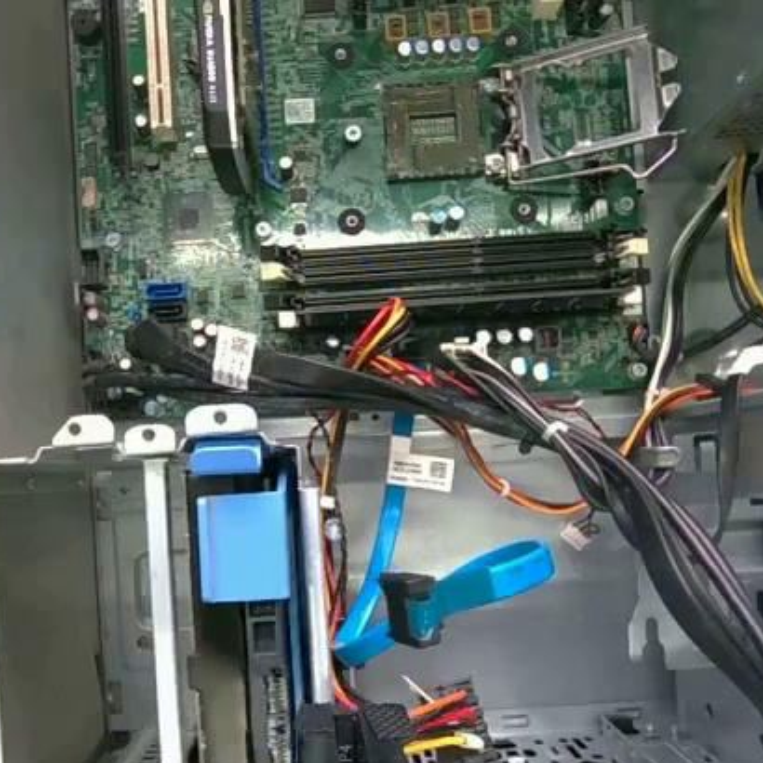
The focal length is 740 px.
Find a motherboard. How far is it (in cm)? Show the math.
Pixel: (298, 162)
Edge pixels: (77, 195), (639, 195)
Size in the image = 639 - 77 = 562 px
True size: about 24.5 cm
Depth = focal length * true size / size in the image = 740 * 24.5 / 562 = 32.3 cm
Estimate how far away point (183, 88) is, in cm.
32.3
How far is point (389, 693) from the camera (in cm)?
33.2
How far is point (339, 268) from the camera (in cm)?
31.2
